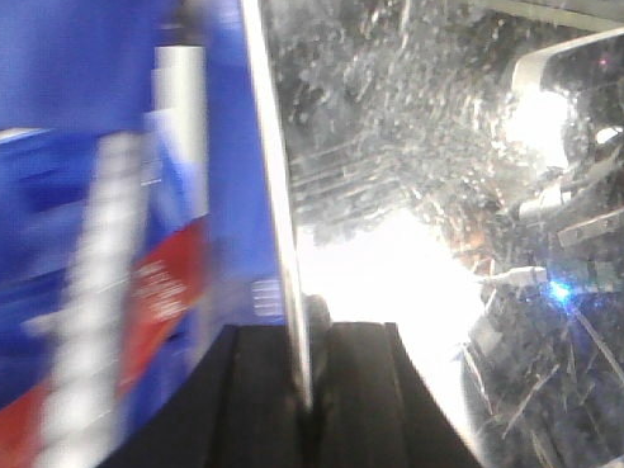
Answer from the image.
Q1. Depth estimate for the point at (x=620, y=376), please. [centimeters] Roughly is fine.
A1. 20

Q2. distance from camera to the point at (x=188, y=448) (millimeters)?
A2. 79

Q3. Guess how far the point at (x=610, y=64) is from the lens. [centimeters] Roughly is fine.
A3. 20

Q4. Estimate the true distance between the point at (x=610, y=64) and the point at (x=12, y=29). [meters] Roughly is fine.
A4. 0.48

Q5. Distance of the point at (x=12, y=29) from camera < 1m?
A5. yes

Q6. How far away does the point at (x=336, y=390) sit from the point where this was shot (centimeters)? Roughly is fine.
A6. 9

